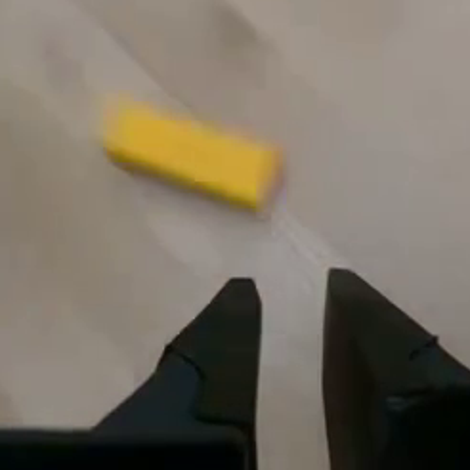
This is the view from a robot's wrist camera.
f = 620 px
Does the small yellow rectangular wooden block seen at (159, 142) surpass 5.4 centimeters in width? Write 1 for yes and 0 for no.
0
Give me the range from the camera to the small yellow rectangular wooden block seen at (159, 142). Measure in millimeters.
244 millimeters
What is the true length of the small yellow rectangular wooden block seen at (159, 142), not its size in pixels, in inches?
2.8 inches
